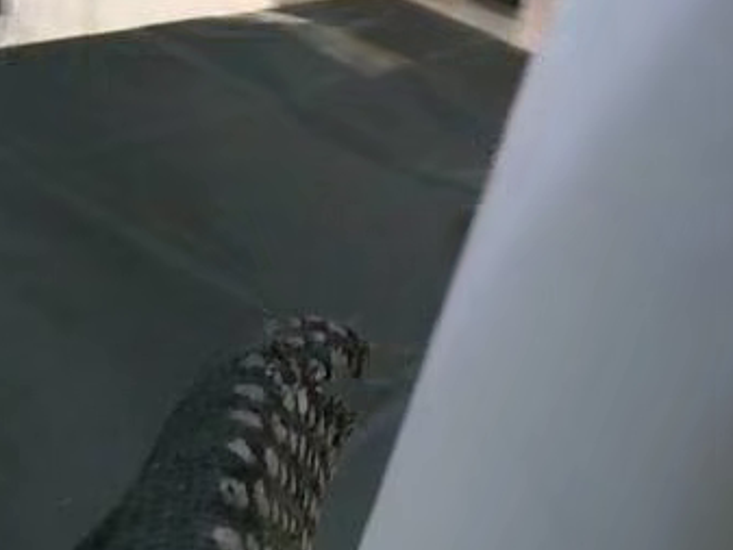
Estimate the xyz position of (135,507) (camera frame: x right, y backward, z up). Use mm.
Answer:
(-17, -68, -18)

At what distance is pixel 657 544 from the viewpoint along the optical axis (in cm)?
5.2

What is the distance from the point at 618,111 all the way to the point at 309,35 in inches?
28.79

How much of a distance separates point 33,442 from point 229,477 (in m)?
0.27

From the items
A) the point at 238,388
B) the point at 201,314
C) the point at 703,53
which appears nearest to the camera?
the point at 703,53

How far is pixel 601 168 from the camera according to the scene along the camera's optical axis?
0.05m

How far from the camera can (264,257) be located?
0.45m

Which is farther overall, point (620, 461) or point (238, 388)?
point (238, 388)

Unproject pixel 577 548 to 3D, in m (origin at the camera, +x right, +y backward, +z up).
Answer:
(0.013, -0.054, -0.017)

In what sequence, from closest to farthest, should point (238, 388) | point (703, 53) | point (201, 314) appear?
1. point (703, 53)
2. point (238, 388)
3. point (201, 314)

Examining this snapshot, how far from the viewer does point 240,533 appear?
2.62 inches

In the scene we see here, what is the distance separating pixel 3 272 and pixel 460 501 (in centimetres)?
36.8

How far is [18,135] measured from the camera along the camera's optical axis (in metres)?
0.49

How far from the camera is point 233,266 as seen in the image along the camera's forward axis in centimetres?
43.5

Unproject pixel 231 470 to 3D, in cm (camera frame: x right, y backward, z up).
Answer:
(-1.1, -7.0, -1.6)

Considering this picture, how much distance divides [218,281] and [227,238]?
0.04 metres

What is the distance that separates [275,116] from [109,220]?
184 millimetres

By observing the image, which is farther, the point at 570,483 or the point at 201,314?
the point at 201,314

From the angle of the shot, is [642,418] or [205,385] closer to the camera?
[642,418]

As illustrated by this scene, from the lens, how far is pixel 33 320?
0.37m

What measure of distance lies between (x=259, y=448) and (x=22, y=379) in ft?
0.95

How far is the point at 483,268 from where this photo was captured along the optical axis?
0.197 feet

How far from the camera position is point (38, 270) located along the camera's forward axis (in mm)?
395
